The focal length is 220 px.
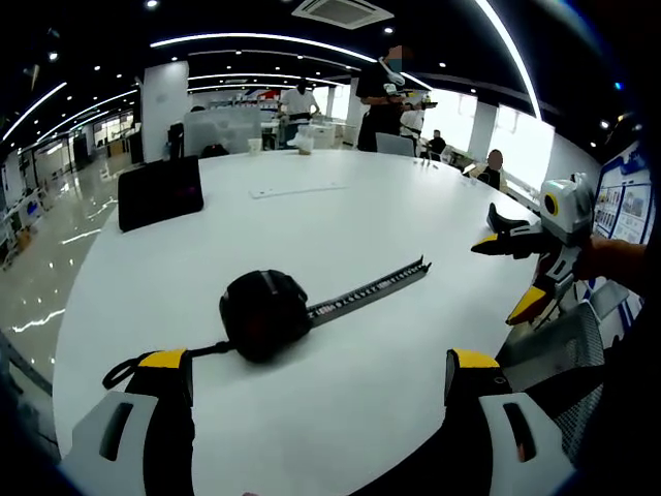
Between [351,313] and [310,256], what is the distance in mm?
130

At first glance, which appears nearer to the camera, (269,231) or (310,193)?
(269,231)

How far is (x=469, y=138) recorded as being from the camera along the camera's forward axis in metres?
4.372

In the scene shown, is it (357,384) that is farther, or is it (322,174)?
(322,174)

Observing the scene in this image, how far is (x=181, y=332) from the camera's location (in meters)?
0.214

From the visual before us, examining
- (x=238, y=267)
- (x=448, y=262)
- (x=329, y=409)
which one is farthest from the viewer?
(x=448, y=262)

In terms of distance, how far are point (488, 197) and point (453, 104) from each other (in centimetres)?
568.4

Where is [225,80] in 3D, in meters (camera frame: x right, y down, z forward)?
(-3.076, -5.273, 4.583)

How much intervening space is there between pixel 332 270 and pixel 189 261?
241mm

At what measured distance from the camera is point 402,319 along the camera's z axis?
0.908 ft

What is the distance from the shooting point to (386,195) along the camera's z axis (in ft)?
2.188

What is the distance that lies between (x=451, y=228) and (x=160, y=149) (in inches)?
216.14

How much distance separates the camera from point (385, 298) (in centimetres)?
30.7

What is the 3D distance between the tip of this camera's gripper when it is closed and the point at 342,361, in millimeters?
125

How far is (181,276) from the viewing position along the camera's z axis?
287 mm

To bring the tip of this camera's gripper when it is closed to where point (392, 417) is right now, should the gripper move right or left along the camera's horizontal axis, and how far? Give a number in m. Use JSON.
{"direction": "right", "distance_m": 0.065}

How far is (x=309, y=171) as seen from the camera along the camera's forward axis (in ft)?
2.574

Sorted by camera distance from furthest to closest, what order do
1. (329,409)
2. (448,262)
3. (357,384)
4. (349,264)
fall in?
(448,262) > (349,264) > (357,384) > (329,409)

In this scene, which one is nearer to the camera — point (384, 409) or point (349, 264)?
point (384, 409)

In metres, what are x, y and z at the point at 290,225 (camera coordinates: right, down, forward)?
(-0.072, -0.054, 0.440)

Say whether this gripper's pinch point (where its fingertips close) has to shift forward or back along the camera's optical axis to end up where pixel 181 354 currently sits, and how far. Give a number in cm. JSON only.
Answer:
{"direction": "back", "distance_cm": 3.3}

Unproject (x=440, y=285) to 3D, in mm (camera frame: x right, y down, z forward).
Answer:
(200, 58, 341)

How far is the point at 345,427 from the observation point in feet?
0.526

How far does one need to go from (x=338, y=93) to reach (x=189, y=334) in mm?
7572

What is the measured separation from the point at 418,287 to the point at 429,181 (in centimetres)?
85.1

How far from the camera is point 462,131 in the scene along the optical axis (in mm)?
4465

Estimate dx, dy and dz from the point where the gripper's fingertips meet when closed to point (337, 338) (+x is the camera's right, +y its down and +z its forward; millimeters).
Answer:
(10, 44, 130)
